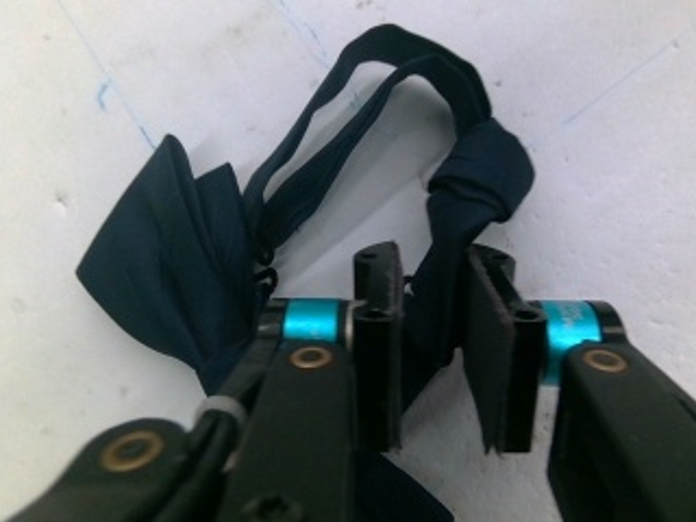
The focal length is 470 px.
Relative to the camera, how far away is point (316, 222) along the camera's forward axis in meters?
0.126

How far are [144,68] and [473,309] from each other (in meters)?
0.123

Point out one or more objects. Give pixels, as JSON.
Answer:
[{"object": "dark navy fabric bow tie", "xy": [175, 255]}]

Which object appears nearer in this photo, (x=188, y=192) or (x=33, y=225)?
(x=188, y=192)

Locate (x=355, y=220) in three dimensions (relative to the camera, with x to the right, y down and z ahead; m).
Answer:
(0.002, -0.011, 0.124)

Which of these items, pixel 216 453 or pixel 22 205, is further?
pixel 22 205

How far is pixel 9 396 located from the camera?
0.466ft

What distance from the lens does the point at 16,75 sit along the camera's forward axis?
157 mm

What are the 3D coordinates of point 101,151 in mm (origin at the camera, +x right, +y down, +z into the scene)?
(-73, -33, 146)

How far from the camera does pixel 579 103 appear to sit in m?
0.114

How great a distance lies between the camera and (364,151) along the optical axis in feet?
0.413

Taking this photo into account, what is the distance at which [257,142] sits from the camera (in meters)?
0.134

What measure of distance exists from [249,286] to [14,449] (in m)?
0.093

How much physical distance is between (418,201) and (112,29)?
0.111 meters

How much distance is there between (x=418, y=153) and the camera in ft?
0.401

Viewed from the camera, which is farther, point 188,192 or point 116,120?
point 116,120

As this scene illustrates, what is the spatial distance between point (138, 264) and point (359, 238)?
52 mm

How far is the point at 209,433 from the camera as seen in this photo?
6.0 cm
